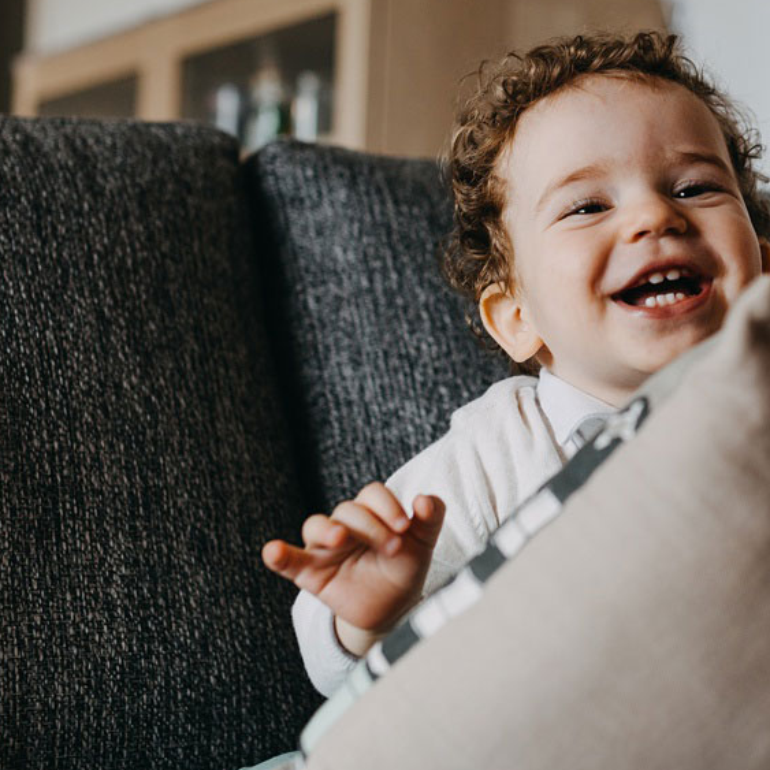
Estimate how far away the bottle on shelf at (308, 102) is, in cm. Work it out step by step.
Opposite edges: (309, 70), (305, 142)
Real size ≈ 12.8 cm
Size in the image = √((309 - 305)² + (142 - 70)²) = 72 px
Focal length ≈ 1550 px
Distance from the camera = focal length · real size / size in the image = 1550 · 12.8 / 72 = 275.6 cm
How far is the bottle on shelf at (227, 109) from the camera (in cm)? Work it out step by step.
Opposite edges: (231, 83), (230, 135)
Real size ≈ 10.1 cm
Size in the image = √((231 - 230)² + (135 - 83)²) = 52 px
Distance from the camera = focal length · real size / size in the image = 1550 · 10.1 / 52 = 301.1 cm
